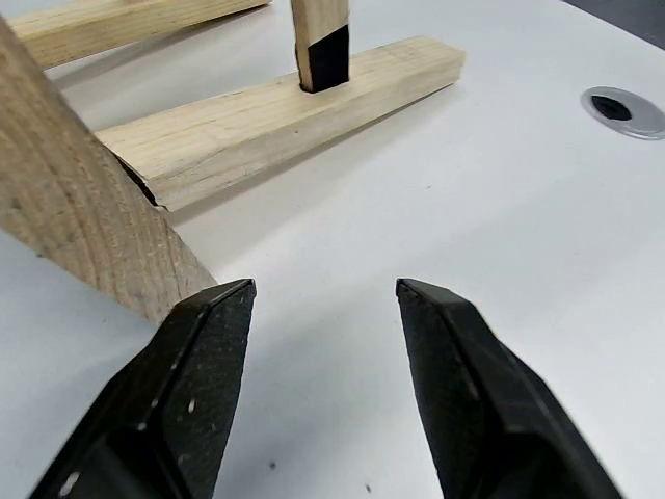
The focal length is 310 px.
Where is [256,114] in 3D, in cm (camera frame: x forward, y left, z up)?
(15.3, 3.5, 7.5)

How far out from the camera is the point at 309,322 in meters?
0.13

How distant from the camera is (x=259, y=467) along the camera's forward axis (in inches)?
3.98

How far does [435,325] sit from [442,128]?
16.7cm

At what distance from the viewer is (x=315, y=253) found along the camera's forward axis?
14.7 cm

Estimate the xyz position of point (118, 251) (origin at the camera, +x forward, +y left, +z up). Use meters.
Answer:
(0.090, 0.059, 0.005)

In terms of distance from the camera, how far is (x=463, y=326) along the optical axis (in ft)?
0.21

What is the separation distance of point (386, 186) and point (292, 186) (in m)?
0.05

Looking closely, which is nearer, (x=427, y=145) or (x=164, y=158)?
(x=164, y=158)

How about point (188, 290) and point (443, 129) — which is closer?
point (188, 290)

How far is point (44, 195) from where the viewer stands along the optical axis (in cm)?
6.9

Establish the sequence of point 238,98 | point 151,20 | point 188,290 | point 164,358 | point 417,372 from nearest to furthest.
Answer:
point 164,358 → point 417,372 → point 188,290 → point 238,98 → point 151,20

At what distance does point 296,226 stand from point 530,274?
11.0 centimetres

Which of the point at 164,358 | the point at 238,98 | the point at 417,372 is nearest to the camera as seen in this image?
the point at 164,358

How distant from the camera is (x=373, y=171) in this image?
0.18 metres

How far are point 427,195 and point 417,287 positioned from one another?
0.09 metres

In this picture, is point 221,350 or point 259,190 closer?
point 221,350

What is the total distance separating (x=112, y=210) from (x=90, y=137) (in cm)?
1.8

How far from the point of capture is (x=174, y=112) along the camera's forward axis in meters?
0.15

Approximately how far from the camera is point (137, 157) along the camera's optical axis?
5.03 inches

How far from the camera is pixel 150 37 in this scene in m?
0.25

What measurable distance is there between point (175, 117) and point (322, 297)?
0.11 metres

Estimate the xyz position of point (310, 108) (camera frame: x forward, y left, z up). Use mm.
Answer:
(160, 9, 81)
